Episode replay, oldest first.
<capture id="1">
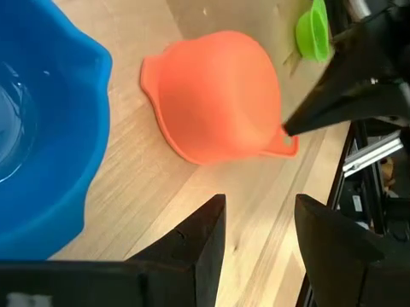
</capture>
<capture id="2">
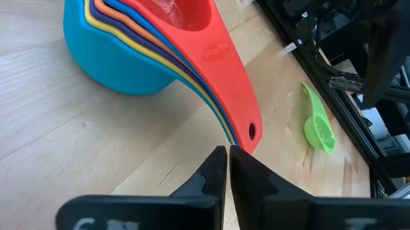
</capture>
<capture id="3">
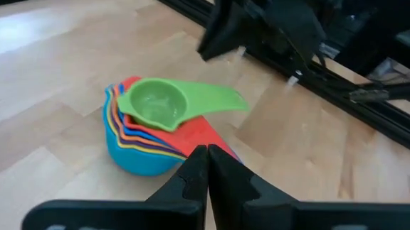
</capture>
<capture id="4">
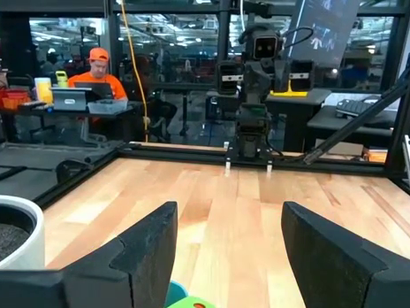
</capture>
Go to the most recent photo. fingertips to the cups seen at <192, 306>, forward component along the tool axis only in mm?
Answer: 77
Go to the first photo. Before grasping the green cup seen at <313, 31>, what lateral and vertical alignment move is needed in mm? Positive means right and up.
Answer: [68, 80]
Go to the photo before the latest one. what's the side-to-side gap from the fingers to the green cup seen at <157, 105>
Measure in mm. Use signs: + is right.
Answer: -35
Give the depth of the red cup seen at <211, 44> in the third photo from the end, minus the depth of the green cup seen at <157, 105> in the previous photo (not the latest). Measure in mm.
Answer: -100
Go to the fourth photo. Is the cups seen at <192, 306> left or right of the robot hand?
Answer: left
